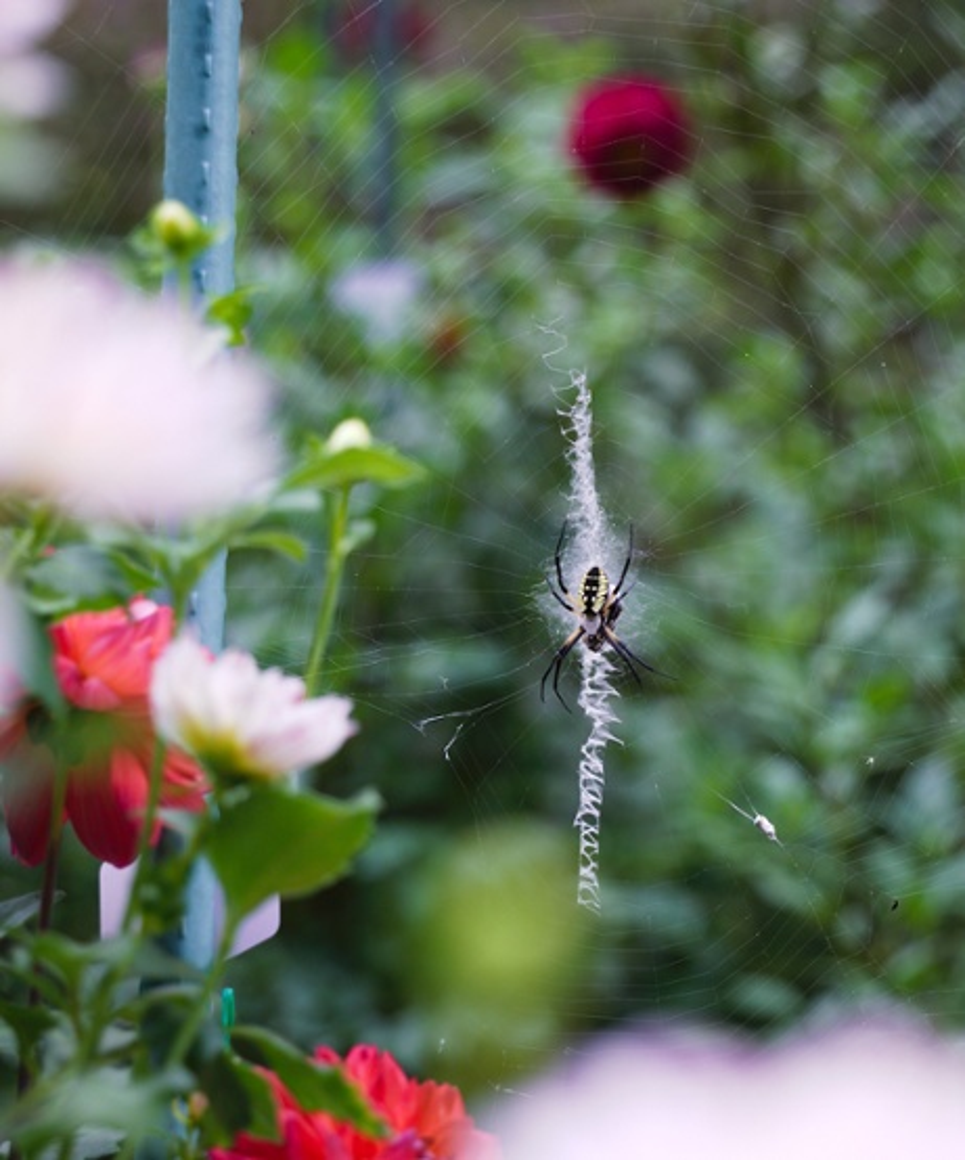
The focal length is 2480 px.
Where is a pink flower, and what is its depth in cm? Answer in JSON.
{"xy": [243, 712], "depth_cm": 67.9}
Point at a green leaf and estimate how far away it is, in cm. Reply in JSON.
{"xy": [285, 842], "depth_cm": 68.2}
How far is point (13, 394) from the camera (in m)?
0.67
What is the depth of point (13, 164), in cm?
67.1
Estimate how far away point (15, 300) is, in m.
0.68
